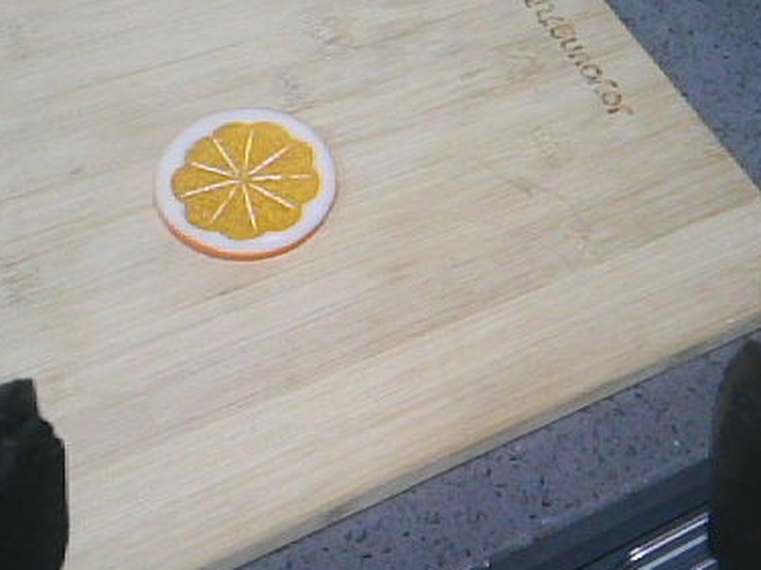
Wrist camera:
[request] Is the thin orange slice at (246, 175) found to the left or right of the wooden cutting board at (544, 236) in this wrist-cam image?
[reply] Left.
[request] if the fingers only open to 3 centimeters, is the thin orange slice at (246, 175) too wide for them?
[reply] Yes.
